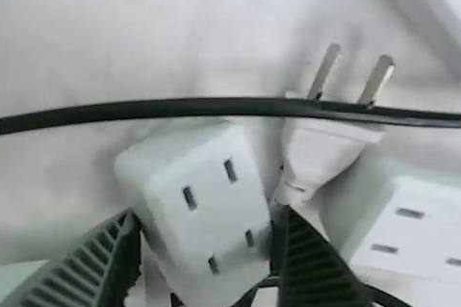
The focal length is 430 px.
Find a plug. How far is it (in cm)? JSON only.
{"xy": [191, 184], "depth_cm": 10.7}
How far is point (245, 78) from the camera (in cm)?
11.4
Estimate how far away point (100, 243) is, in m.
0.108
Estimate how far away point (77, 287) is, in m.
0.093
